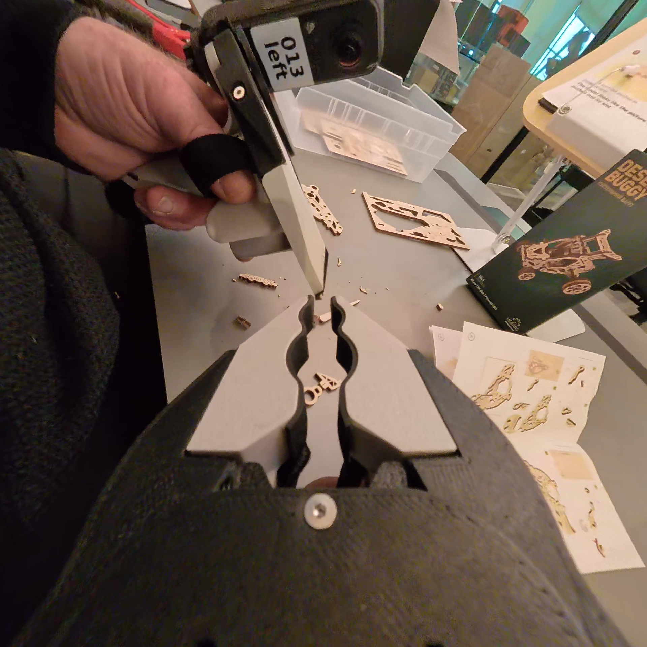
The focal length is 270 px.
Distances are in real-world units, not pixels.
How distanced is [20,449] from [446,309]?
13.20 inches

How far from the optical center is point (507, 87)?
8.313 feet

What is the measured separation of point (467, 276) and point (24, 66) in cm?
42.8

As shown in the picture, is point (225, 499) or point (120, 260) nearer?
point (225, 499)

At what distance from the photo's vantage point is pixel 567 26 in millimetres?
3472

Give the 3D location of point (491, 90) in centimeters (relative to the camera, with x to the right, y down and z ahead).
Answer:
(163.9, -226.5, 264.3)

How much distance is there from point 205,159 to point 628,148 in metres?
0.399

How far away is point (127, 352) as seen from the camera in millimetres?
169

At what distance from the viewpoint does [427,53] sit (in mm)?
660

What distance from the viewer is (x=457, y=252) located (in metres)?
0.406

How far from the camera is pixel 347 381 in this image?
0.270 feet

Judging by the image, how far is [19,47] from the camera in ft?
0.396

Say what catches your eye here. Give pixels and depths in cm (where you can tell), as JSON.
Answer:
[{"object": "clear tray", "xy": [378, 129]}, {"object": "punched-out wooden sheet", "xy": [416, 220], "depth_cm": 42.5}, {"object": "dark model box", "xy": [560, 266], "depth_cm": 28.5}, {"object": "grey table", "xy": [402, 280], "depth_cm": 31.9}, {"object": "open instruction booklet", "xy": [525, 420], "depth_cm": 23.5}]

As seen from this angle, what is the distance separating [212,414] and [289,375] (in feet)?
0.078

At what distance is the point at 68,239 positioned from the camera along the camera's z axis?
12.0cm

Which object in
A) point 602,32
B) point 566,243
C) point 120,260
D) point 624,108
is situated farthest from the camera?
point 602,32

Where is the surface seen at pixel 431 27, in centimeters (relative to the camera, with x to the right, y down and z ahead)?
(23.3, -64.2, 58.8)

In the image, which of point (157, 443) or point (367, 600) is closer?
point (367, 600)
